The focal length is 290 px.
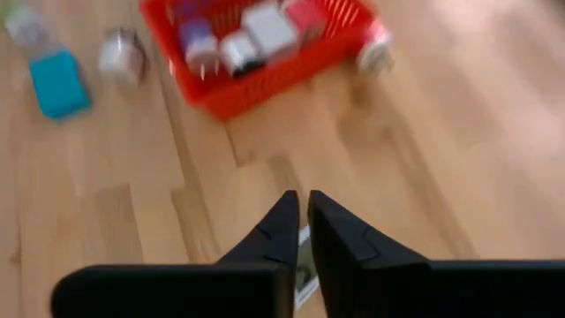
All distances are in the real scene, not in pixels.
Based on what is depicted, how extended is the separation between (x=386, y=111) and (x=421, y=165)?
0.180 feet

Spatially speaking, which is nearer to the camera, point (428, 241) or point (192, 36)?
point (428, 241)

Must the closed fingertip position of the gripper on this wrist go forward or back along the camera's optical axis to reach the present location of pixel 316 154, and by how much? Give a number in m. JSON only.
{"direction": "forward", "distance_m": 0.132}

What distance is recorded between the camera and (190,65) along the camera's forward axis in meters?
0.245

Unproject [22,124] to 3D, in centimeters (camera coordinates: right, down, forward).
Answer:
(-23.3, -2.8, 25.6)

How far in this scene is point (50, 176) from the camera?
0.241m

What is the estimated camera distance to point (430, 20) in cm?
28.4

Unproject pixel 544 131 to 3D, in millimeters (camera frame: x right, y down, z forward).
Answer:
(225, -21, 243)

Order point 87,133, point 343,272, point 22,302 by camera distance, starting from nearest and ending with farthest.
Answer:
point 343,272 < point 22,302 < point 87,133

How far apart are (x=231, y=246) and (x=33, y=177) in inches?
7.12

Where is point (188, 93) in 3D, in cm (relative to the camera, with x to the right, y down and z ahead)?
(-6.4, -4.4, 19.9)

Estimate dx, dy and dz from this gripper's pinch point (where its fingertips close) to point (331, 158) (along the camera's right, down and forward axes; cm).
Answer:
(3.2, -1.7, 13.0)

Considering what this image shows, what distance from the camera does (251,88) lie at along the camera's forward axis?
0.716 ft

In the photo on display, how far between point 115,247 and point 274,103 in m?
0.173

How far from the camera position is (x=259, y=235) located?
7.0cm

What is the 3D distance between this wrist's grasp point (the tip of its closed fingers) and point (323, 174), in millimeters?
128

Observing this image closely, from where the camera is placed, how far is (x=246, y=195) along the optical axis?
0.231 metres

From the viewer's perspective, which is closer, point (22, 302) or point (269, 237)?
point (269, 237)

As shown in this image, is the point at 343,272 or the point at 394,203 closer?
the point at 343,272

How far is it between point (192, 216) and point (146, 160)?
0.065m

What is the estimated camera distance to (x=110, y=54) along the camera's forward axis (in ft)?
0.801

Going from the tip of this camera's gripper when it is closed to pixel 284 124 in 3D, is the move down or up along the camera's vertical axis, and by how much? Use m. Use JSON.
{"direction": "up", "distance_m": 0.046}

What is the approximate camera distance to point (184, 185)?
0.771ft

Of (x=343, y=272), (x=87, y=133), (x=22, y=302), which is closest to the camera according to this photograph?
(x=343, y=272)

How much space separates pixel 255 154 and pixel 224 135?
1.27 inches

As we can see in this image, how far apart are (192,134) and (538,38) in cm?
33.8

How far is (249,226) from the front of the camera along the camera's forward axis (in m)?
0.223
